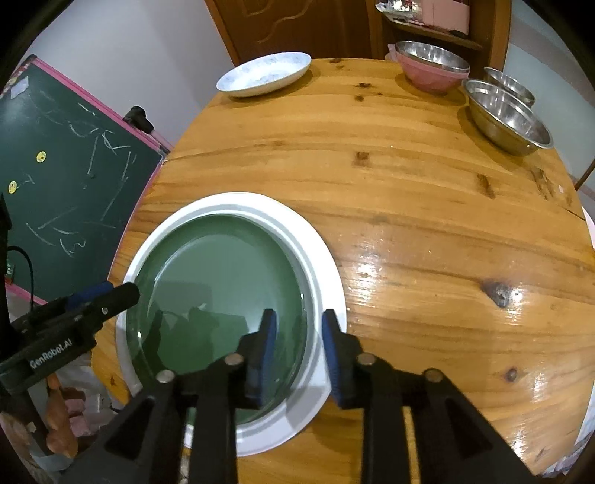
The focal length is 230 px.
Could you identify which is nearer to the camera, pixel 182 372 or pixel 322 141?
pixel 182 372

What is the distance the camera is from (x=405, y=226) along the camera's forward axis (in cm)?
17.2

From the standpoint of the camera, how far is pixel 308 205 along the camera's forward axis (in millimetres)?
199

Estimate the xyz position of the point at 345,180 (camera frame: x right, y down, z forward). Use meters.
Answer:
(0.044, -0.070, 0.202)

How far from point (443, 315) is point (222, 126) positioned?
363mm

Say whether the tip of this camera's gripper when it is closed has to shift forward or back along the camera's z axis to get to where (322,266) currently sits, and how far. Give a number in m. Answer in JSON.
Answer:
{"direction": "forward", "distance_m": 0.025}

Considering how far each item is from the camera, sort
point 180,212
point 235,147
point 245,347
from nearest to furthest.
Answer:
point 245,347 → point 180,212 → point 235,147

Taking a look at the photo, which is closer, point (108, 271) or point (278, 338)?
point (278, 338)

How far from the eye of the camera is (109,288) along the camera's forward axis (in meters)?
0.17

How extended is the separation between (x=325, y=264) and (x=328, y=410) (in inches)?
4.11

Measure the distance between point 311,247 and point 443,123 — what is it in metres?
0.25

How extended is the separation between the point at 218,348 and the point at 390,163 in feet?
0.75

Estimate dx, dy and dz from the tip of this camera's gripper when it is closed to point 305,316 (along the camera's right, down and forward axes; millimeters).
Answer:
(4, 4, 18)

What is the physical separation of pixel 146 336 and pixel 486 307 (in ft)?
0.99

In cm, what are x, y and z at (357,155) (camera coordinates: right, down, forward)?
(6.1, -10.3, 21.2)

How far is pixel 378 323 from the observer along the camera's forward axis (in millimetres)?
149

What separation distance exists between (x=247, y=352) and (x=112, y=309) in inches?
4.54

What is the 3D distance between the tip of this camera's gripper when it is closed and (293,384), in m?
0.05

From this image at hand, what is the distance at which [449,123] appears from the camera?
0.21 meters

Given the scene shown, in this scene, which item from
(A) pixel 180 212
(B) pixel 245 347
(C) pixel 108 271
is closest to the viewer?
(B) pixel 245 347

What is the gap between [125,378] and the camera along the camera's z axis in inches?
5.89

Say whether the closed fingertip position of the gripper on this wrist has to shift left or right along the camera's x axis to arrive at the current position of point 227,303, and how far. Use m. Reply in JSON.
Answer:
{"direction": "left", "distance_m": 0.057}

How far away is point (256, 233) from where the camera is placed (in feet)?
0.59

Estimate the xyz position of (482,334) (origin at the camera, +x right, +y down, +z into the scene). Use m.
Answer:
(0.143, 0.061, 0.125)

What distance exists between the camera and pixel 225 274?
0.18 metres

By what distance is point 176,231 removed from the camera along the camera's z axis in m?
0.20

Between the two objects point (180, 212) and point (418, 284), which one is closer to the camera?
point (418, 284)
